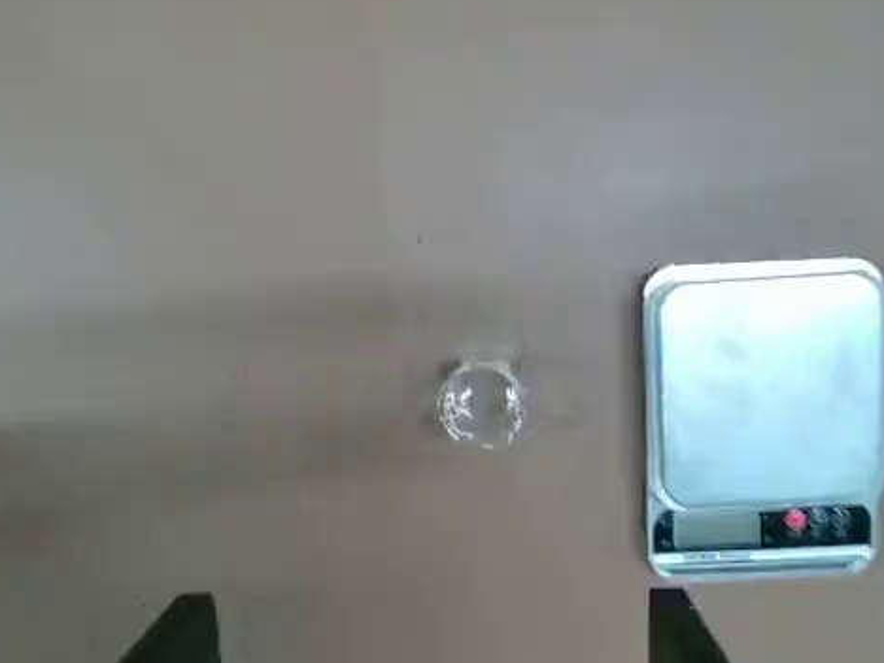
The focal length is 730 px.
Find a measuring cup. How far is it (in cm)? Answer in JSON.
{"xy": [482, 405], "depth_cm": 47.9}
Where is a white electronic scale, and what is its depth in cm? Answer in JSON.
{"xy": [765, 416], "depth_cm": 44.2}
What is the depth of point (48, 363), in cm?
47.9
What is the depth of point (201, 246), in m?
0.468
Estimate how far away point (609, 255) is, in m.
0.465
